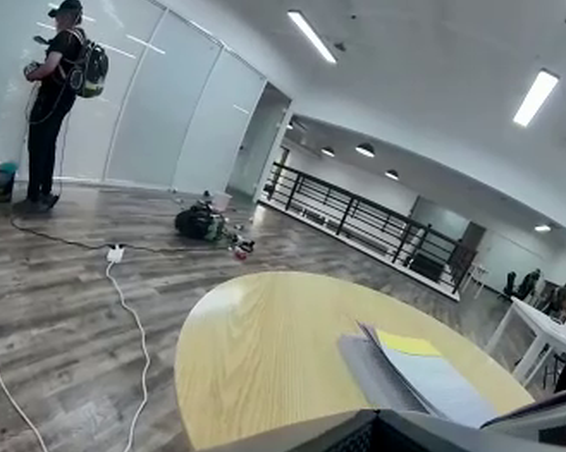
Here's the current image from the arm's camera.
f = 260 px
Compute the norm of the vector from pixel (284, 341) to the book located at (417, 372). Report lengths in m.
0.18 metres
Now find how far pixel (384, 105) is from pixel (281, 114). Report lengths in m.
2.14 metres
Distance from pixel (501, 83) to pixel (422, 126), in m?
1.58 metres
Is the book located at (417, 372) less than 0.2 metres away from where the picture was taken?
no
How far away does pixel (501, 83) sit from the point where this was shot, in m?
2.96 metres
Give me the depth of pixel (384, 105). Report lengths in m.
4.72 metres
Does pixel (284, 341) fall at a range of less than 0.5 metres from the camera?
yes
